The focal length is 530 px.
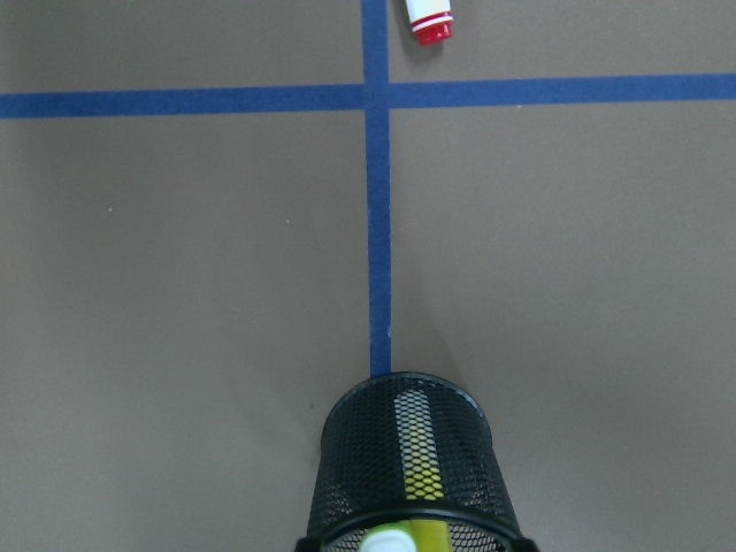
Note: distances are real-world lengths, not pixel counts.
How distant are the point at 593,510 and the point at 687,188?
165 millimetres

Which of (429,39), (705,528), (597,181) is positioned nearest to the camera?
(429,39)

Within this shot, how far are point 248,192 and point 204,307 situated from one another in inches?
2.30

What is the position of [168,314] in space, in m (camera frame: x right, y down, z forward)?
(-0.093, 0.019, 0.247)

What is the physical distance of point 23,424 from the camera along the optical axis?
265mm

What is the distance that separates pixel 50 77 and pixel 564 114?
212mm

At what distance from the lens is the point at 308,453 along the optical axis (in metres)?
0.266

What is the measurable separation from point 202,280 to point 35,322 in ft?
0.278

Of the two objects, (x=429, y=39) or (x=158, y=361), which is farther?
(x=158, y=361)

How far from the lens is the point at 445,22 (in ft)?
0.654

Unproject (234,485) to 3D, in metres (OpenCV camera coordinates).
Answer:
(-0.069, 0.109, 0.272)

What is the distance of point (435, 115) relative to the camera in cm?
21.9

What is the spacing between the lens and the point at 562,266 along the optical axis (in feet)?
0.771

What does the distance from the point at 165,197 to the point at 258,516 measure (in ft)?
0.558

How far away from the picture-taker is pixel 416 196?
0.228 m

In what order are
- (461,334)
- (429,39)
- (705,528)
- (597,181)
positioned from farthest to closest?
(705,528)
(461,334)
(597,181)
(429,39)

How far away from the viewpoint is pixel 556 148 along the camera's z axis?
221 mm

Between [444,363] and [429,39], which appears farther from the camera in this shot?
[444,363]

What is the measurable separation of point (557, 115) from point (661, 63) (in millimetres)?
44

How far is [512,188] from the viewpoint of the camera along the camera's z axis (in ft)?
0.742

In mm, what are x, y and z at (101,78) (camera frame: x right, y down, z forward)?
(-110, -81, 218)

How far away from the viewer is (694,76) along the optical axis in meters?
0.212

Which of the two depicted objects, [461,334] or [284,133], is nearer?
[284,133]
